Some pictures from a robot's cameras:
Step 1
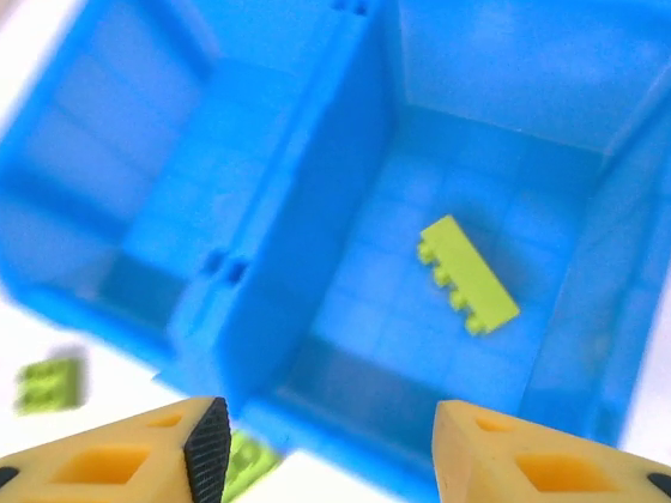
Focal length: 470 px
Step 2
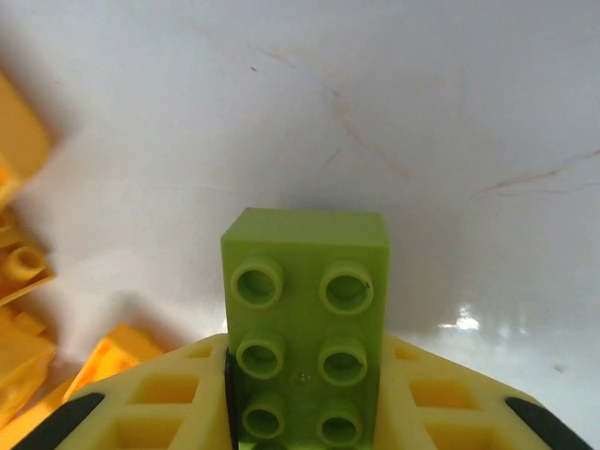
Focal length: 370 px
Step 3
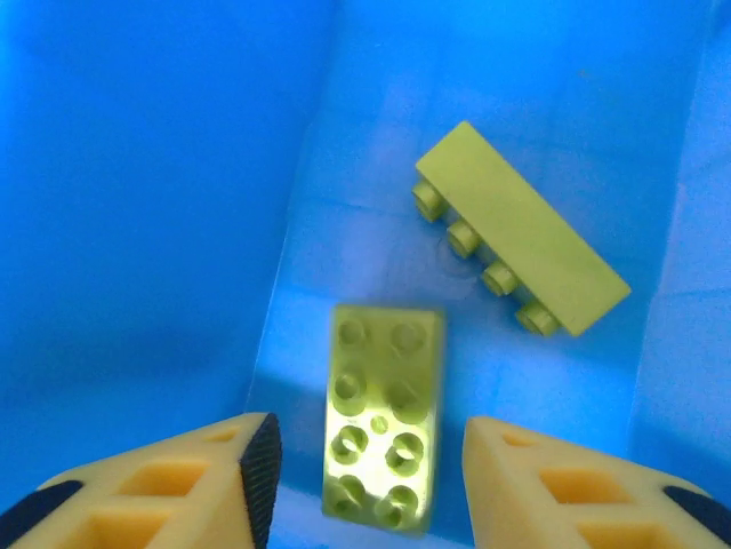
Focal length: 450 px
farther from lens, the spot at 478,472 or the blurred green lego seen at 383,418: The blurred green lego seen at 383,418.
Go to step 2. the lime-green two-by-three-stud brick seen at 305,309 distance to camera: 7 cm.
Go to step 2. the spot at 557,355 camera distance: 10 cm.
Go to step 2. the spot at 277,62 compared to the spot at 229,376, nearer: The spot at 229,376.
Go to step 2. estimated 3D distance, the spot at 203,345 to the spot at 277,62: 7 cm.
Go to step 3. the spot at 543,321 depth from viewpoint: 12 cm.
